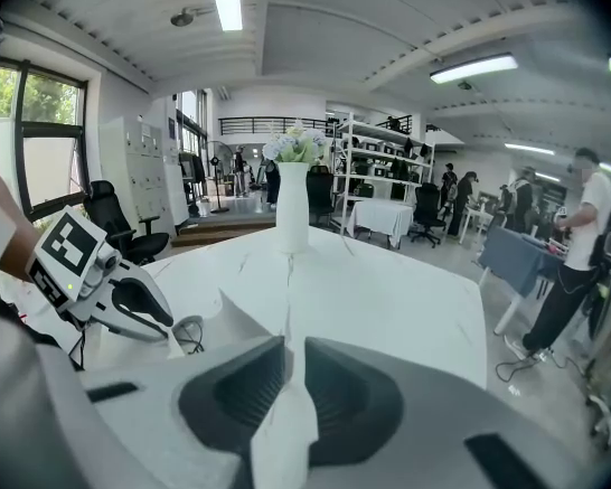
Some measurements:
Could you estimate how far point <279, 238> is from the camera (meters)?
The depth is 0.46 m.
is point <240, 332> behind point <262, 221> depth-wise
No.
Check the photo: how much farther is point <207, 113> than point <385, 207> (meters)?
2.50 m farther.
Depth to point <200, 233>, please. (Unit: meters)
Maybe 2.52 m.
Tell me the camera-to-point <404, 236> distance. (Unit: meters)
That's 3.07 m.
